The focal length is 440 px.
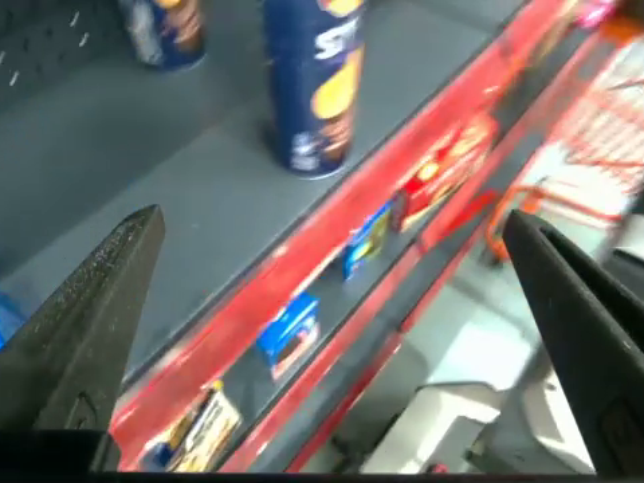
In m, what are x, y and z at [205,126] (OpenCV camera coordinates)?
(-0.100, -0.100, 0.376)

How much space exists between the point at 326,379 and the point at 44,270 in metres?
0.829

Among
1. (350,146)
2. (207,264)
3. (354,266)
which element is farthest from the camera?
(354,266)

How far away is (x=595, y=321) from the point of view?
0.090m

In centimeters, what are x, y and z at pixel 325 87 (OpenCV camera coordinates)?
(0.2, -9.6, 27.4)

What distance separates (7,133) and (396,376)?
3.387 ft

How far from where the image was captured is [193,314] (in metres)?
0.284

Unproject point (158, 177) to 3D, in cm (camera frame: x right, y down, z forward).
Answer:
(-13.0, -5.1, 34.4)

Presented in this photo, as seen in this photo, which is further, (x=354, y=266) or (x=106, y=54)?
(x=354, y=266)

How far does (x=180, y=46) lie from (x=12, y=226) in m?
0.215

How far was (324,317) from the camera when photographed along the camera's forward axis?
2.358 feet

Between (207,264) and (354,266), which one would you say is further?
(354,266)

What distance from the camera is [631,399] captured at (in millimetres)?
79

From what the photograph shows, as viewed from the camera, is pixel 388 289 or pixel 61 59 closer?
pixel 61 59

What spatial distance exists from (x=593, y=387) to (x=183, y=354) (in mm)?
238

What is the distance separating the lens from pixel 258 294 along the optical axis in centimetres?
30.9

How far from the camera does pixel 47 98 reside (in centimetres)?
39.0

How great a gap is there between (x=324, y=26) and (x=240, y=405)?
1.816 ft

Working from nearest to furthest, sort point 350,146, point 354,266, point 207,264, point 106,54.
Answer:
point 207,264
point 350,146
point 106,54
point 354,266

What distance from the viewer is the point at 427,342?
121.7 centimetres

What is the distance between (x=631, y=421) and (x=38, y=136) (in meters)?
0.432

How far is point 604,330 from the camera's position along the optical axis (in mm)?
87

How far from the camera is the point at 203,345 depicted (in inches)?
11.18
